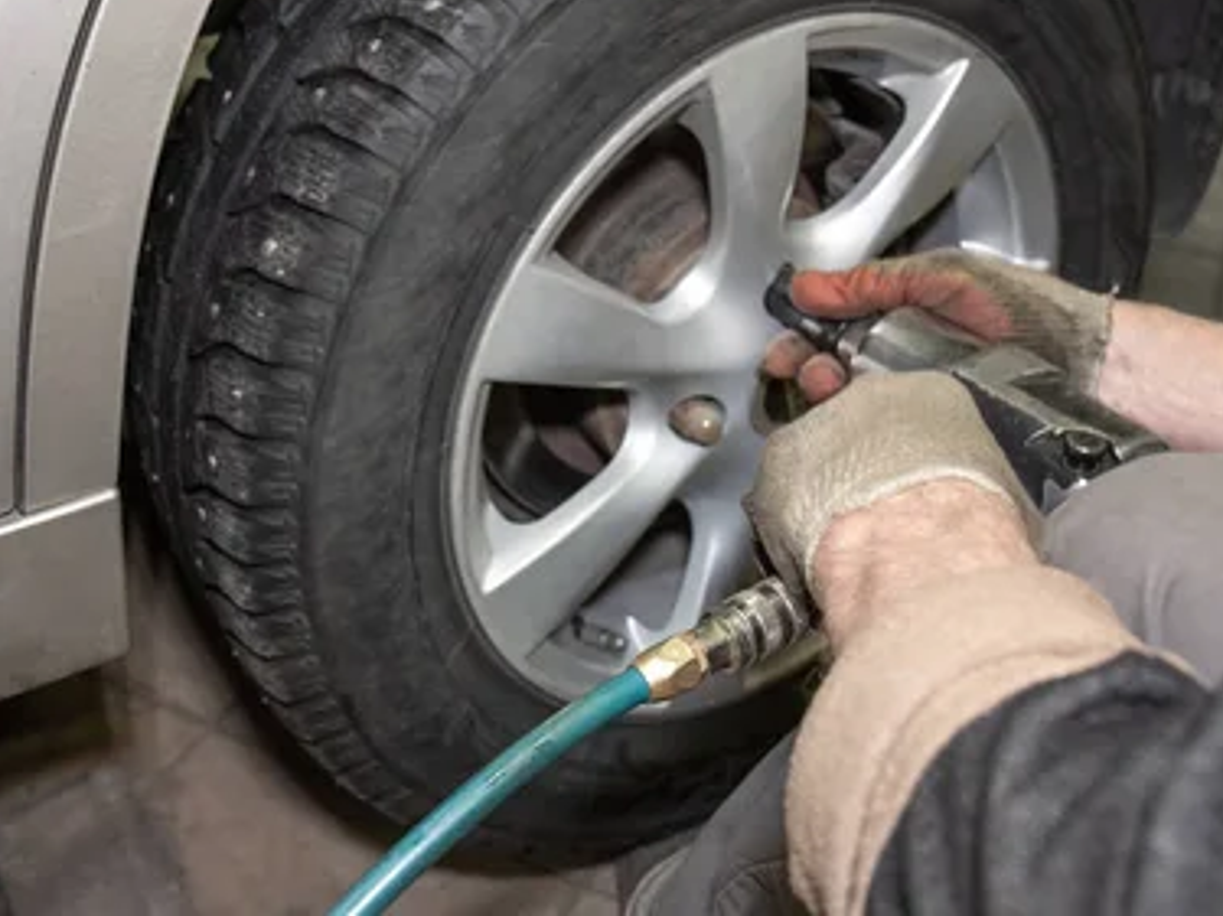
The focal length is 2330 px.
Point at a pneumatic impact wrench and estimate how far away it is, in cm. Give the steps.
Position in the image: (996, 386)
Edges: (771, 285), (1159, 451)
Size in the image = √((1159 − 771)² + (451 − 285)²) = 422 px
Physical size ≈ 21.9 cm
Depth = focal length × physical size ÷ size in the image = 2330 × 21.9 ÷ 422 = 120.9 cm
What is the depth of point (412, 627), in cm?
131.8
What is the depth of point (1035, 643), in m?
0.91
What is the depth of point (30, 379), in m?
1.12
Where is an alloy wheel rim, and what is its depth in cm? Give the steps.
Position in the image: (715, 330)
Edges: (481, 630), (937, 24)
Size in the image = √((937 − 481)² + (630 − 24)²) = 758 px
Physical size ≈ 45.4 cm
Depth = focal length × physical size ÷ size in the image = 2330 × 45.4 ÷ 758 = 139.6 cm
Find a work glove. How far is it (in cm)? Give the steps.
Position in the image: (953, 304)
Edges: (771, 343), (1110, 311)
Size in the image = √((1110 − 771)² + (343 − 311)²) = 341 px
Physical size ≈ 19.7 cm
Depth = focal length × physical size ÷ size in the image = 2330 × 19.7 ÷ 341 = 134.6 cm
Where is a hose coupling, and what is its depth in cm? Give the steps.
Position in the image: (725, 640)
Edges: (644, 679), (797, 604)
Size in the image = √((797 − 644)² + (679 − 604)²) = 170 px
Physical size ≈ 8.2 cm
Depth = focal length × physical size ÷ size in the image = 2330 × 8.2 ÷ 170 = 112.4 cm
